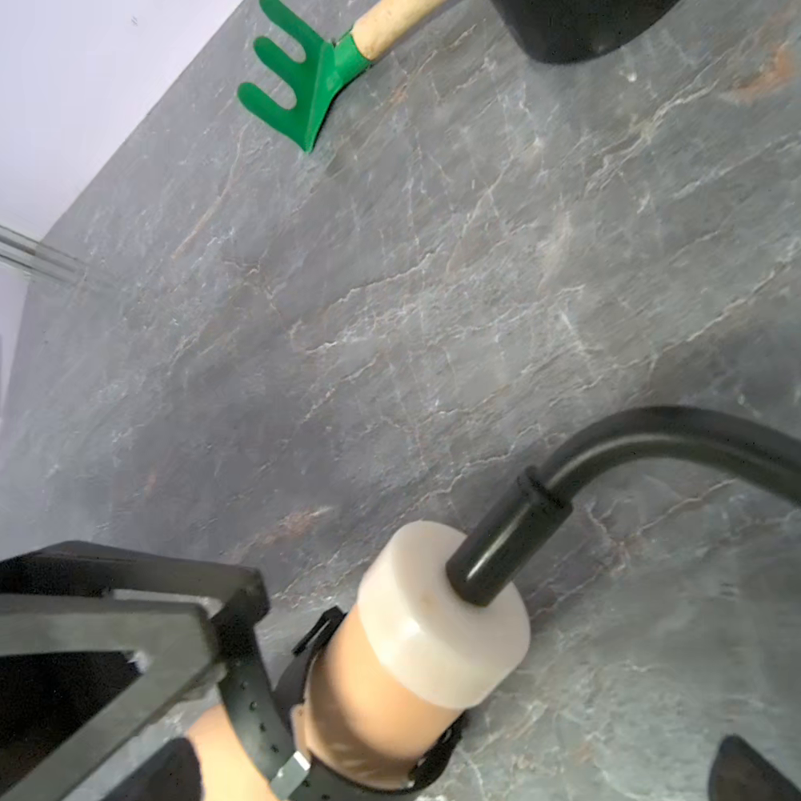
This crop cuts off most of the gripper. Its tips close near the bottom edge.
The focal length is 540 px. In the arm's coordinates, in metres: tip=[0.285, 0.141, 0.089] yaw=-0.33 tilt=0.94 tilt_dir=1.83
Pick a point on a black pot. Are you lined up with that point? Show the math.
Black pot: pixel (565, 31)
Going straight down, the gripper lands at: (618, 721)
Gap right in the picture: about 0.006 m (measured in the arm's xy plane; from this camera angle, the point appears left of the landing spot)
Gap up in the picture: about 0.222 m
Picture right, in the arm's axes = (cos(yaw), sin(yaw)) = (cos(-0.33), sin(-0.33)) = (0.946, -0.324)
Picture up, in the arm's axes = (-sin(yaw), cos(yaw)) = (0.324, 0.946)
Move = gap right * picture right + gap up * picture up = 0.006 * (0.946, -0.324) + 0.222 * (0.324, 0.946) = (0.078, 0.208) m
Goal = tip + move = (0.285, 0.141) + (0.078, 0.208) = (0.363, 0.349) m
Length of the move = sqrt(0.078^2 + 0.208^2) = 0.222 m
Lined up (within 0.02 m)? 0.222 >= 0.02, so no
